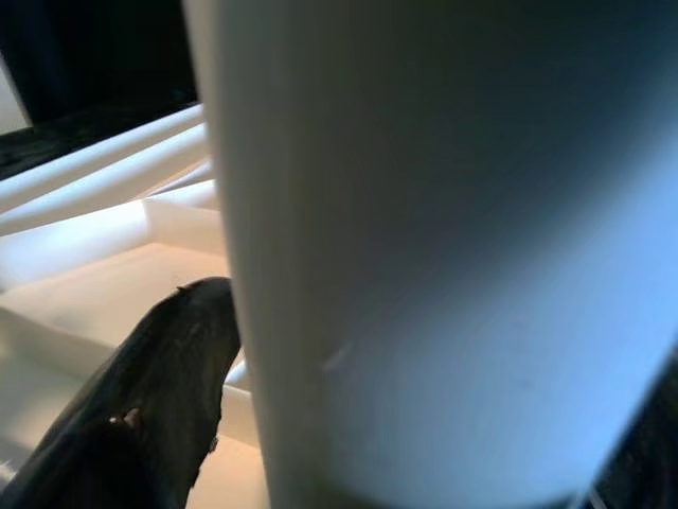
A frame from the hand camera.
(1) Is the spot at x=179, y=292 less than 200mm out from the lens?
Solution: Yes
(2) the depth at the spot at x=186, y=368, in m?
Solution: ~0.07m
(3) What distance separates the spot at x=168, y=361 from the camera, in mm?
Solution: ~65mm
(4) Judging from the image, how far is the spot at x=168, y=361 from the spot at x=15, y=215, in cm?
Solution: ~28cm
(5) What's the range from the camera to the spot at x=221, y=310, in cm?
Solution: ~8cm
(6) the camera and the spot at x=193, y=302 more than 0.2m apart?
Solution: No
